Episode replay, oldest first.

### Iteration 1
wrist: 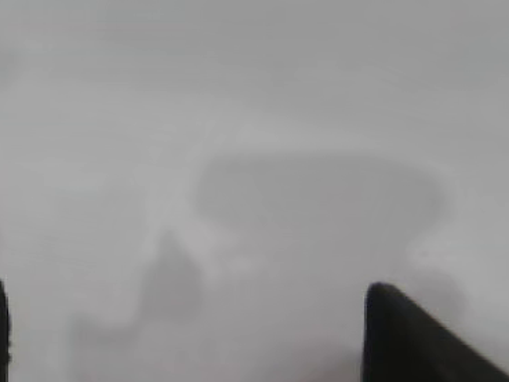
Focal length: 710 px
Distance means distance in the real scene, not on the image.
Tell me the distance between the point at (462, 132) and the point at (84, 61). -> roughly 6.6 inches

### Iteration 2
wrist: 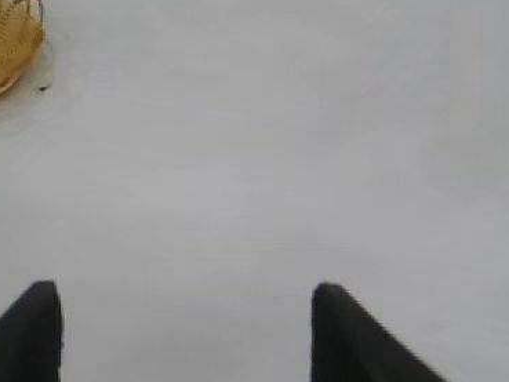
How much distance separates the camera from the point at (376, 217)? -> roughly 16.1 inches
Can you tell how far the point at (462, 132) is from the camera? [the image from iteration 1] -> roughly 11.7 inches
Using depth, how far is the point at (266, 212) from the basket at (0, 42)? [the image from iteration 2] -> roughly 8.8 inches
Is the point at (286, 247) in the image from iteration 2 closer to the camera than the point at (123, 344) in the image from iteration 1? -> nope
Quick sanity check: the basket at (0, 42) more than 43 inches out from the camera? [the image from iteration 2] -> nope
